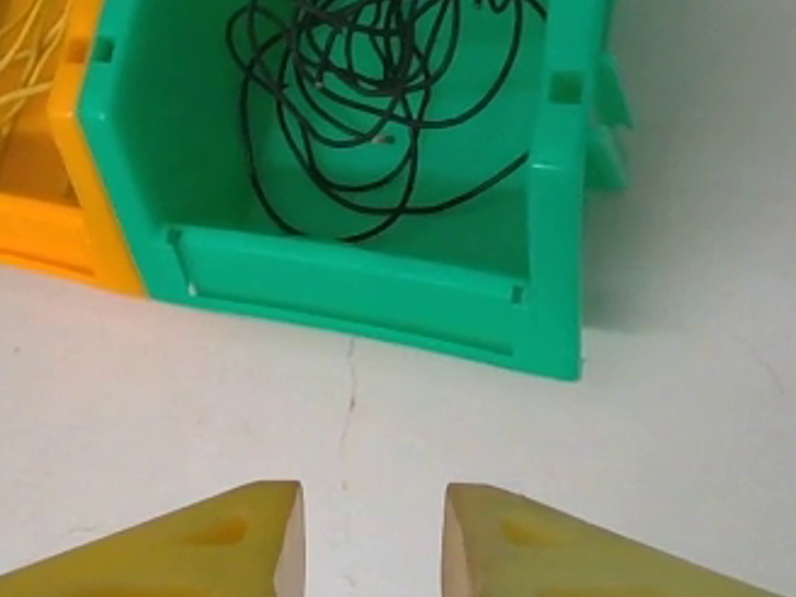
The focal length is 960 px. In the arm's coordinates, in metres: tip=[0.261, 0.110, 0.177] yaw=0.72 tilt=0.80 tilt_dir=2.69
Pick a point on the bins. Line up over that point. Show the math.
Bins: pixel (340, 273)
Where the gripper would land: (608, 471)
Error right in the picture: about -0.055 m
Error up in the picture: about 0.047 m
Picture right, in the arm's axes = (cos(yaw), sin(yaw)) = (cos(0.72), sin(0.72)) = (0.752, 0.659)
Picture up, in the arm's axes = (-sin(yaw), cos(yaw)) = (-0.659, 0.752)
Move = error right * picture right + error up * picture up = -0.055 * (0.752, 0.659) + 0.047 * (-0.659, 0.752) = (-0.072, -0.001) m
Goal = tip + move = (0.261, 0.110) + (-0.072, -0.001) = (0.189, 0.109) m
Length of the move = sqrt((-0.072)^2 + (-0.001)^2) = 0.072 m
Lined up to begin with (within 0.02 m)? 0.072 >= 0.02, so no
